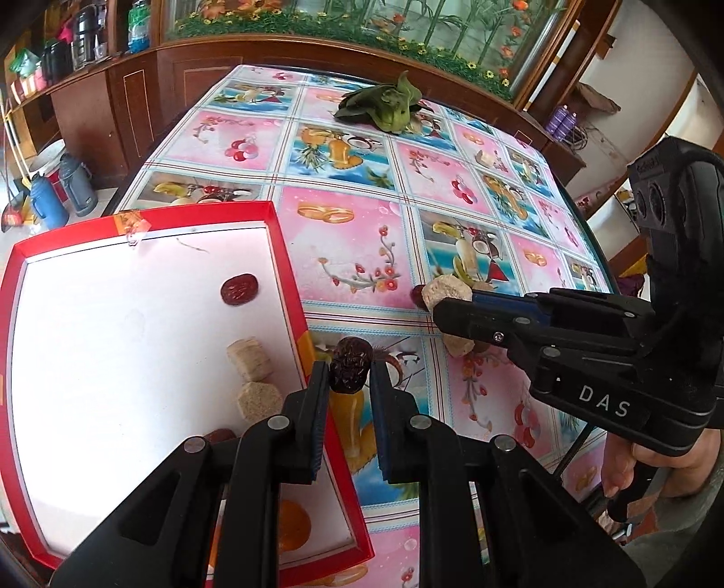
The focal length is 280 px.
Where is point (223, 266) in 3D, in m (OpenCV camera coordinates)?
(-0.094, -0.023, 0.196)

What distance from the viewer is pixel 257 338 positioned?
179 millimetres

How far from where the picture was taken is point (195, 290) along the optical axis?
0.588ft

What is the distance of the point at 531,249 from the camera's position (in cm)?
32.9

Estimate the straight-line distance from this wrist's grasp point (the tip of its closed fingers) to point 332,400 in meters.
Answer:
0.059

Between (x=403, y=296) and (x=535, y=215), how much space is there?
350mm

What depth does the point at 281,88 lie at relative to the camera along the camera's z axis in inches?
15.02

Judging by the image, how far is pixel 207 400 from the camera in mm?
148

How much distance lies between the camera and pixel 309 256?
229mm

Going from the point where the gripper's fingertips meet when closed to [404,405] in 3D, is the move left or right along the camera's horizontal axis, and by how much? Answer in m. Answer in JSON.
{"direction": "right", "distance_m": 0.019}

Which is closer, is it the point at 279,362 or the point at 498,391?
the point at 279,362

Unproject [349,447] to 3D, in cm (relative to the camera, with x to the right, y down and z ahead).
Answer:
(0.1, 9.9, 16.4)

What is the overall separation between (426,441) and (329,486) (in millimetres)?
115

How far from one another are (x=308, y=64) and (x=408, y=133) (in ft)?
2.977

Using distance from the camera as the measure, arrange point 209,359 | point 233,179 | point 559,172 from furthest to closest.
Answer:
point 559,172 > point 233,179 > point 209,359

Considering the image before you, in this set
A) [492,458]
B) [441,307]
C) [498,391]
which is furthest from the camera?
[498,391]

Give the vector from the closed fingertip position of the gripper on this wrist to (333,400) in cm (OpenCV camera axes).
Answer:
(-1.0, 3.5, 4.7)

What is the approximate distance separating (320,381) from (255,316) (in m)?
0.100

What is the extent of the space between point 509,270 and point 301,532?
327 mm

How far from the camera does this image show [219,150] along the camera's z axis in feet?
0.863

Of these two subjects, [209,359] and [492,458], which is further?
[209,359]

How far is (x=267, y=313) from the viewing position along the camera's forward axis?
189 mm

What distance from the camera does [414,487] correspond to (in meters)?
0.158

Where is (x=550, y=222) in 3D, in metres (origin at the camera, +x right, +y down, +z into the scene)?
(0.374, -0.136, 0.401)

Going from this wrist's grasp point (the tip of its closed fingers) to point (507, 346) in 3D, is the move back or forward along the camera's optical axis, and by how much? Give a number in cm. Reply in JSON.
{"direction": "back", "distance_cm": 2.3}

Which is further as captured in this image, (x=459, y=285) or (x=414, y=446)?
(x=459, y=285)

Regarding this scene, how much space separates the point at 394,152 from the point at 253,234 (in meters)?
0.243
